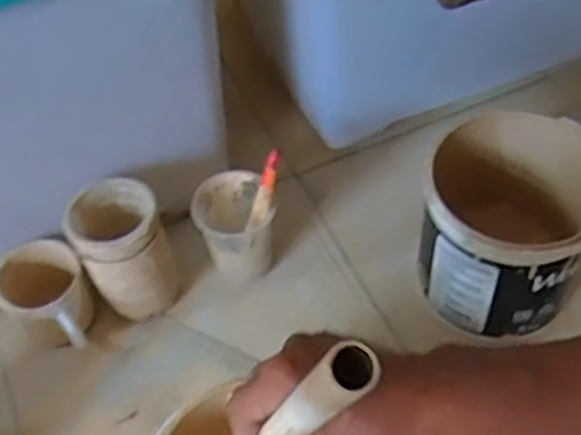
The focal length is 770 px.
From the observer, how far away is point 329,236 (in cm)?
94.3

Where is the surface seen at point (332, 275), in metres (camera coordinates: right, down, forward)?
(0.049, 0.067, 0.897)

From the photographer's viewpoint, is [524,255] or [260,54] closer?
[524,255]

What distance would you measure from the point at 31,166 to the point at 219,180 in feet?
0.654

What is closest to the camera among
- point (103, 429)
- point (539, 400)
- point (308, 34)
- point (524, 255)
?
point (539, 400)

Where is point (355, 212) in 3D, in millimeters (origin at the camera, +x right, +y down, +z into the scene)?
(84, -7, 983)

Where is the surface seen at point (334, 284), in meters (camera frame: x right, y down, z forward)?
(0.050, 0.077, 0.886)

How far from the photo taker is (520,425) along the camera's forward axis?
409 mm

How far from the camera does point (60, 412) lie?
0.822m

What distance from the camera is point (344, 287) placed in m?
0.889

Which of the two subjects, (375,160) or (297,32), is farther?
(375,160)

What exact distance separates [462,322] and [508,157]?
188 mm

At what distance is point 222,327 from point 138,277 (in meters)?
0.119

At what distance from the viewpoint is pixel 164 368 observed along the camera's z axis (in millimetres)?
835

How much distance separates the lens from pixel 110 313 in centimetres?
86.6

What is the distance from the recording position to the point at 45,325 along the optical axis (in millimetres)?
851

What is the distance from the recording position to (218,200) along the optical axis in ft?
2.913

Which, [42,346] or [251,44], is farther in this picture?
[251,44]

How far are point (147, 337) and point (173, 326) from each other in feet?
0.101

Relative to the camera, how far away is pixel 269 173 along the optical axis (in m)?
0.778

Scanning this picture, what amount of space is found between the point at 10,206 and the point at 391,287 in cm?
44.1

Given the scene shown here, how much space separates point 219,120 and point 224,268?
0.550 ft

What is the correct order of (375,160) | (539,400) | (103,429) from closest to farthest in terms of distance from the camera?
(539,400), (103,429), (375,160)
